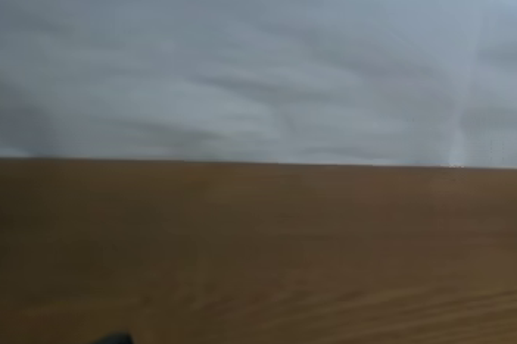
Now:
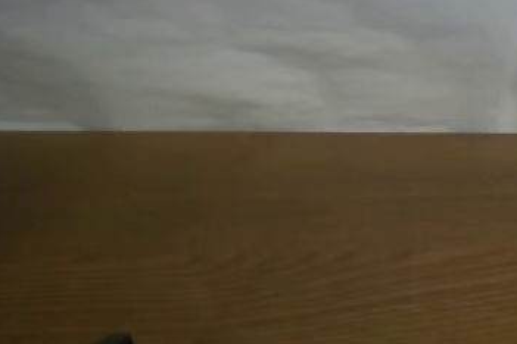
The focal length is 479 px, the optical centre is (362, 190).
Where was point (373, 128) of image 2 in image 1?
[328, 161]
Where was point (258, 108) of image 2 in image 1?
[214, 139]
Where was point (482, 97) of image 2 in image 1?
[433, 134]
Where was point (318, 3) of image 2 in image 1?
[276, 41]
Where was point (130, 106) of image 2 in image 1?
[82, 134]
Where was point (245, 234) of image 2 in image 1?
[196, 273]
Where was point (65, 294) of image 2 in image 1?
[8, 340]
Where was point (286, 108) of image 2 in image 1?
[242, 139]
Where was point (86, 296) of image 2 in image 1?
[30, 341]
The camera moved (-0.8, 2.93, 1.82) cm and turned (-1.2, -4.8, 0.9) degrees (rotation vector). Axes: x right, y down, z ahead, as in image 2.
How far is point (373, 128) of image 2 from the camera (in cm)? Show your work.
In image 1: (328, 161)
Lens distortion: small
Corrected for the turn = (328, 161) rotated by (1.2, 4.8, -0.9) degrees = (368, 151)
Parallax in y = 151 − 128 = 23 px
Pixels from centre = 151 − 190 = -39 px
Depth = (focal length × move down − pixels from centre × move ahead) ÷ parallax = (479 × 2.93 − (-39) × 1.82) ÷ 23 = (1403.47 − (-70.98)) ÷ 23 = 1474.45 ÷ 23 = 64.1 cm
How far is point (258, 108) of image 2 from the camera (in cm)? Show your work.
In image 1: (214, 139)
Lens distortion: small
Corrected for the turn = (214, 139) rotated by (1.2, 4.8, -0.9) degrees = (256, 132)
Parallax in y = 132 − 108 = 24 px
Pixels from centre = 132 − 190 = -58 px
Depth = (focal length × move down − pixels from centre × move ahead) ÷ parallax = (479 × 2.93 − (-58) × 1.82) ÷ 24 = (1403.47 − (-105.56)) ÷ 24 = 1509.03 ÷ 24 = 62.9 cm
